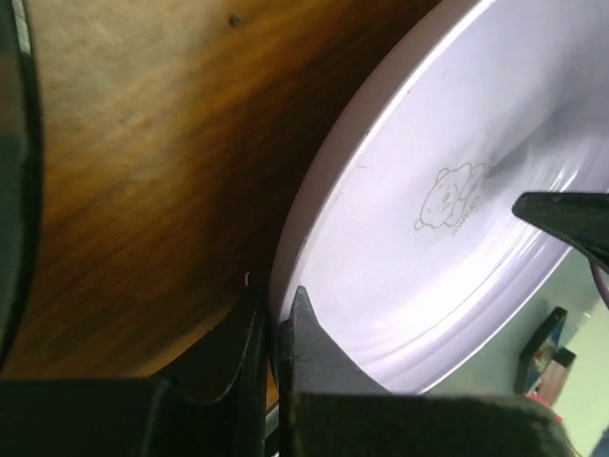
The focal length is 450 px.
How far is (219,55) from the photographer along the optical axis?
107 mm

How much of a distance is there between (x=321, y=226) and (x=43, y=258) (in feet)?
0.21

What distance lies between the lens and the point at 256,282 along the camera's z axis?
140 mm

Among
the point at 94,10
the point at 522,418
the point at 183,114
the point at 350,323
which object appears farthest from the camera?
the point at 350,323

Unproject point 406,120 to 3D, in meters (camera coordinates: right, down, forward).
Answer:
(0.031, -0.033, 0.136)

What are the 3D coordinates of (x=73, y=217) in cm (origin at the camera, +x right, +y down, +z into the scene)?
(-5.3, -0.3, 10.1)

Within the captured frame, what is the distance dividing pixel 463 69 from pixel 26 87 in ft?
0.39

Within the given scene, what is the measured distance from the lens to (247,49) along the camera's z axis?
111mm

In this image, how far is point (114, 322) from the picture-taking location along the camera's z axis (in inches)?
4.83

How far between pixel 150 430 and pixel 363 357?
0.17m

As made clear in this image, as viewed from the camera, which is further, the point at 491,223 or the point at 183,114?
the point at 491,223

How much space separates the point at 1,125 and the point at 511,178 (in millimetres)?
195

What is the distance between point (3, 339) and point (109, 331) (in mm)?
47

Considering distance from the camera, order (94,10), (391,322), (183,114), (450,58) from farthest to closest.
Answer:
(391,322) → (450,58) → (183,114) → (94,10)

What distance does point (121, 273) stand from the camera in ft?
0.38

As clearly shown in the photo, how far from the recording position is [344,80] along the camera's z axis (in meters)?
0.14

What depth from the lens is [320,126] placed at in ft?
0.46

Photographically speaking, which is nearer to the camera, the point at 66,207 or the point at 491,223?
the point at 66,207

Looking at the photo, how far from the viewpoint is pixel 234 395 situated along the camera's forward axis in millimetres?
63

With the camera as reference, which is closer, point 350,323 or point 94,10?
point 94,10

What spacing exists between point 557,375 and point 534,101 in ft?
2.31

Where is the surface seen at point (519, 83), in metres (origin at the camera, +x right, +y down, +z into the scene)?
(0.078, -0.053, 0.160)

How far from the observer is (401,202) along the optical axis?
0.16m
